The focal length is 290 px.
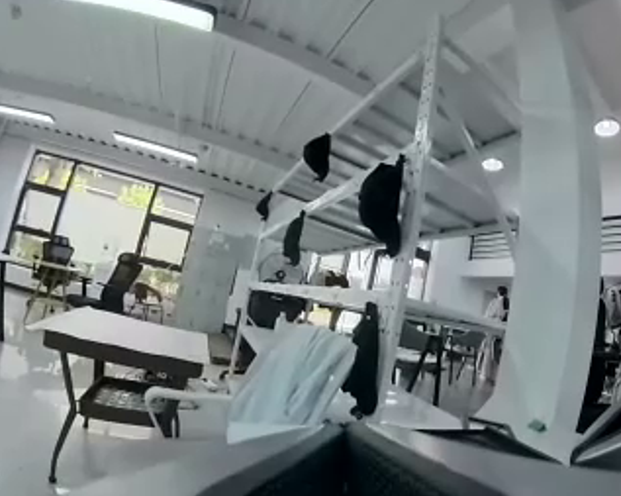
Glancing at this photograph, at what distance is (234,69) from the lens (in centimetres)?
275.3

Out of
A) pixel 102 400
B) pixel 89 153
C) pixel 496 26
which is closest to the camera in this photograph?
pixel 102 400

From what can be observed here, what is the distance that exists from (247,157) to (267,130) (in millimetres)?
554

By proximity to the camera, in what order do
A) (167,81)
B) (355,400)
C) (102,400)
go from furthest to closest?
1. (167,81)
2. (102,400)
3. (355,400)

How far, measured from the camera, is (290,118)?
3.429 m

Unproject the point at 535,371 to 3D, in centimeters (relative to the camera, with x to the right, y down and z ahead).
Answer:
(64.4, 34.7, 65.8)

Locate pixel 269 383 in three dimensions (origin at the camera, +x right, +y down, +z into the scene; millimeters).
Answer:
(-126, 390, 804)

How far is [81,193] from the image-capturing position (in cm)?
439.0

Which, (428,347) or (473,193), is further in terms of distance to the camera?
(428,347)

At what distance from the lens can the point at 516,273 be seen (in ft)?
2.719

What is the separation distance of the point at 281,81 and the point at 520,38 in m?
2.274

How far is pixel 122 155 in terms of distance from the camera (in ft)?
15.256

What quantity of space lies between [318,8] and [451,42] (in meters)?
1.518

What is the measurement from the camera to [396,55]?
215.2 cm

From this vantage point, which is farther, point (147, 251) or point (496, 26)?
point (147, 251)

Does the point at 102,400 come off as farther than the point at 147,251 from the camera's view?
No

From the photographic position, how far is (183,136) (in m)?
3.854

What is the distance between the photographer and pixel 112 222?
4546mm

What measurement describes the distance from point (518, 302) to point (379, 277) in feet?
19.857

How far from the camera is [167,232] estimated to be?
4.746 metres

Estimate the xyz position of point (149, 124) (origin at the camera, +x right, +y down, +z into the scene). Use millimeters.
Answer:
(-2129, -1650, 3629)

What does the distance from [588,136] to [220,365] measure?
3.789m

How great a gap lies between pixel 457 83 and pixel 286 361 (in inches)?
46.38
